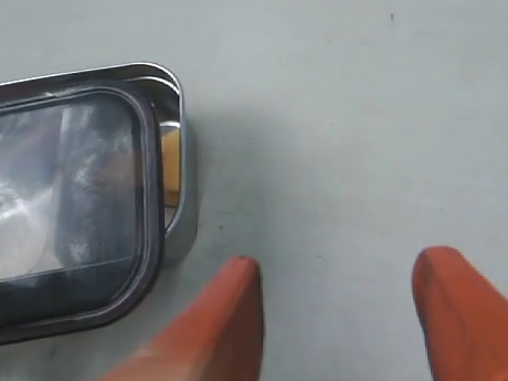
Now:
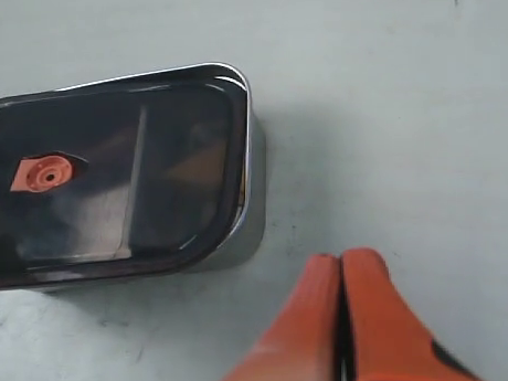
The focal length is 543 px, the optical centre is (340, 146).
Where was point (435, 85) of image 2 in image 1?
[366, 96]
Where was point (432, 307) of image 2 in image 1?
[351, 309]
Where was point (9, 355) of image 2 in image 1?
out of view
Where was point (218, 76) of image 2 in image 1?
[147, 76]
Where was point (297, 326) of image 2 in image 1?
on the gripper
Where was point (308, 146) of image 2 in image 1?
[240, 148]
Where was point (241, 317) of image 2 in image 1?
[162, 317]
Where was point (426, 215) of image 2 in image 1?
[351, 221]
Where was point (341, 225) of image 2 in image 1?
[269, 228]
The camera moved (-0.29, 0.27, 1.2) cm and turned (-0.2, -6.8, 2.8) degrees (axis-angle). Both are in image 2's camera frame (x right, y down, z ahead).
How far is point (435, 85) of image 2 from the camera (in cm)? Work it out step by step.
Same point in image 1: (366, 96)
Lens distortion: small
With the camera's turn undone = (366, 96) rotated by (0.2, 6.8, -2.8) degrees = (429, 91)
Parallax in x = 429 - 435 = -6 px, too small to triangulate
Estimated depth ≈ 41.9 cm
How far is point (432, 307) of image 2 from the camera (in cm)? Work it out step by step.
Same point in image 1: (351, 309)
Lens distortion: small
With the camera's turn undone = (351, 309) rotated by (0.2, 6.8, -2.8) degrees = (424, 306)
Parallax in x = 424 - 432 = -8 px, too small to triangulate
Estimated depth ≈ 34.3 cm
